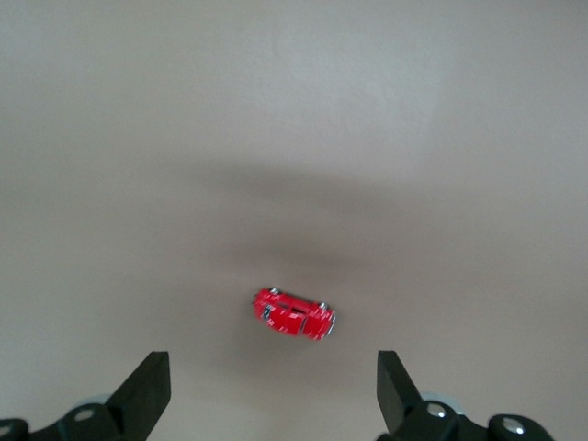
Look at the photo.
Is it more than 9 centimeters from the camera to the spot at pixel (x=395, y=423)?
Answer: yep
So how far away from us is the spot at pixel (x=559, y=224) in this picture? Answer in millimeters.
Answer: About 377 millimeters.
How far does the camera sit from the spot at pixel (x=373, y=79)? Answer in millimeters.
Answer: Roughly 347 millimeters.
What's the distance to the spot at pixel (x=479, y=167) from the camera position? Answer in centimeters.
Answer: Approximately 36.3 centimeters.
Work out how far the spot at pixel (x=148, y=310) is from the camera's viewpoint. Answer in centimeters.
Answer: Depth: 42.7 centimeters.
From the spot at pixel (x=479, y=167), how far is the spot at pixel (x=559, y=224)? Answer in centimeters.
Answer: The distance is about 11.1 centimeters.
